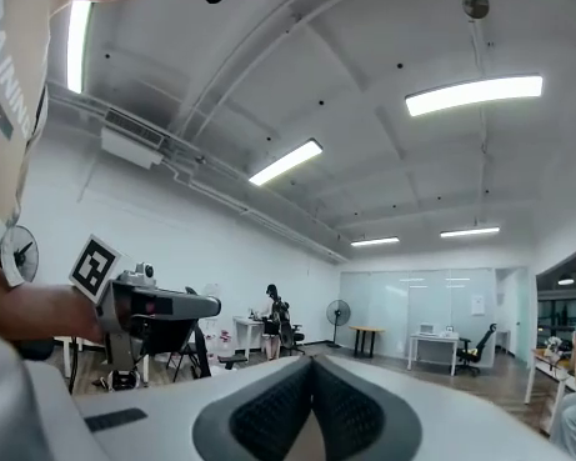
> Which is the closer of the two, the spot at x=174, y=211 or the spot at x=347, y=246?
Checking the spot at x=174, y=211 against the spot at x=347, y=246, the one with less depth is the spot at x=174, y=211.
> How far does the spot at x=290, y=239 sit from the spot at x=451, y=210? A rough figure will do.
Taking depth into account, the spot at x=451, y=210 and the spot at x=290, y=239 are 4.0 m apart.
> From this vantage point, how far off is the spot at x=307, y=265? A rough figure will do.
The picture puts the spot at x=307, y=265 at a depth of 5.1 m.
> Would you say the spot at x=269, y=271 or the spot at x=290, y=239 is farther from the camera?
When the spot at x=269, y=271 and the spot at x=290, y=239 are compared by camera distance, the farther is the spot at x=290, y=239.
